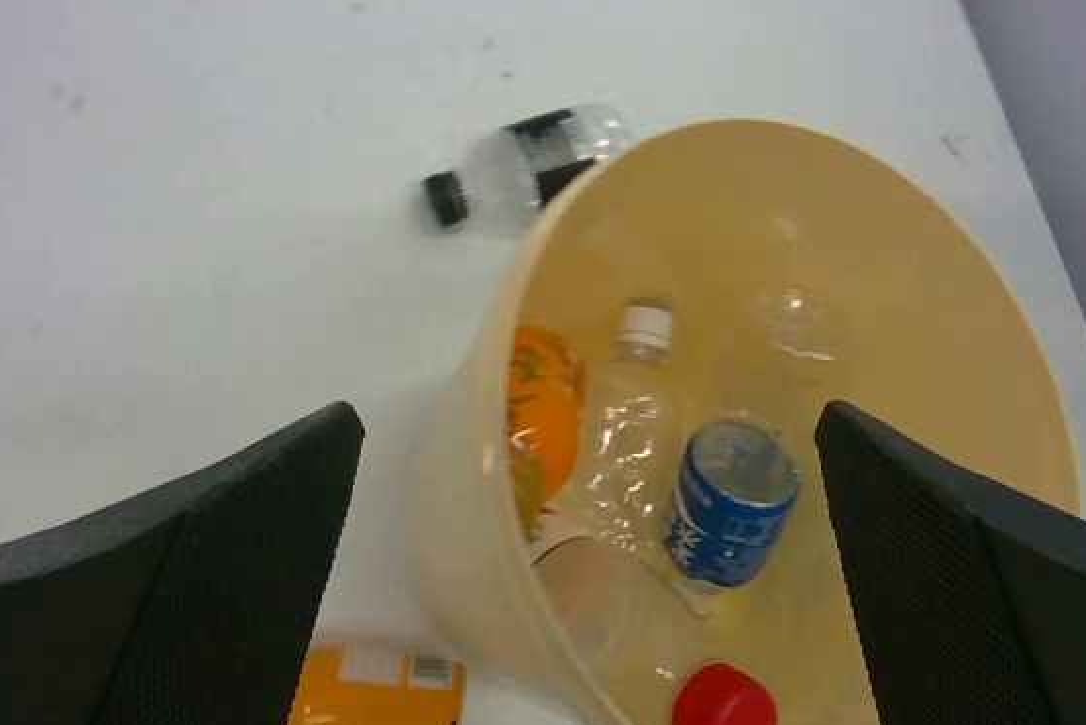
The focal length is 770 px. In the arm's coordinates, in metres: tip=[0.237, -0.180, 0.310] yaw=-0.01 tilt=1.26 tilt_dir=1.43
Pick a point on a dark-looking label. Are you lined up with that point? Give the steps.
Dark-looking label: at (554, 142)
Where the gripper would land if lowered straight down: (494, 510)
Error right in the picture ≈ 0.068 m
Error up in the picture ≈ 0.255 m
Picture right, in the arm's axes = (cos(yaw), sin(yaw)) = (cos(-0.01), sin(-0.01)) = (1.000, -0.010)
Picture up, in the arm's axes = (-sin(yaw), cos(yaw)) = (0.010, 1.000)
Move = error right × picture right + error up × picture up = 0.068 × (1.000, -0.010) + 0.255 × (0.010, 1.000) = (0.071, 0.254) m
New position = tip + move = (0.237, -0.180) + (0.071, 0.254) = (0.308, 0.074) m
Length of the move = √(0.071² + 0.254²) = 0.264 m
Lined up (within 0.02 m)? 0.264 ≥ 0.02, so no
